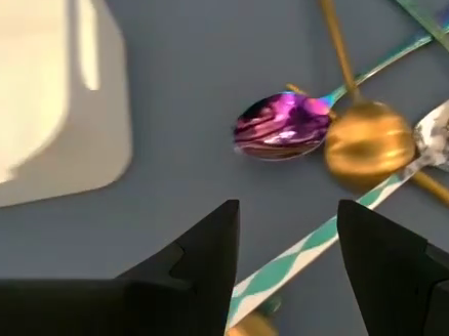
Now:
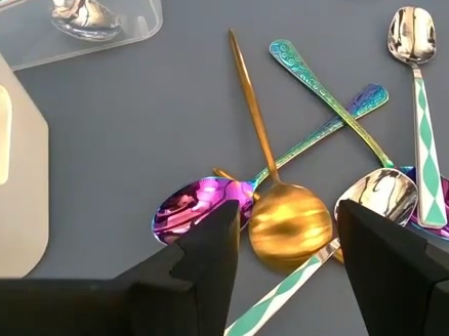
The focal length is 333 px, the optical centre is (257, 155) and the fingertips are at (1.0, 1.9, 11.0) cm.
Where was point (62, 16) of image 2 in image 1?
out of view
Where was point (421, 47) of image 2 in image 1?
out of view
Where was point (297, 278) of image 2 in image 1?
[375, 197]
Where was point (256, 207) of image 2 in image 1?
[333, 125]
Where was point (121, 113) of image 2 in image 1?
[193, 24]
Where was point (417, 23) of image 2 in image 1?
out of view
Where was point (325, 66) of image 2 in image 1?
out of view
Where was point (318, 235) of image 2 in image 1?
[397, 156]
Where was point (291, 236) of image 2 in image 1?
[368, 156]
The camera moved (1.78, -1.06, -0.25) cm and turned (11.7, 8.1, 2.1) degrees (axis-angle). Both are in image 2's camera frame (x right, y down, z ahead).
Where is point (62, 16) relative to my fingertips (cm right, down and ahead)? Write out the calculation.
In image 1: out of view, so can't triangulate
Depth by eye ≈ 25.8 cm
Right of the camera ≈ -15.3 cm
Down from the camera ≈ -10.9 cm
From the fingertips = (right, down, depth) - fingertips = (-15.3, -10.9, 25.8) - (1.0, 1.9, 11.0) = (-16.3, -12.8, 14.8) cm
Would closing now pinch that exact spot? no
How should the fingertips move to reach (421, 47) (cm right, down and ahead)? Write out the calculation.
In image 1: out of view, so can't triangulate
Depth by eye ≈ 27.8 cm
Right of the camera ≈ 13.9 cm
Down from the camera ≈ -9.1 cm
From the fingertips = (right, down, depth) - fingertips = (13.9, -9.1, 27.8) - (1.0, 1.9, 11.0) = (12.9, -11.0, 16.8) cm
Would closing now pinch that exact spot? no
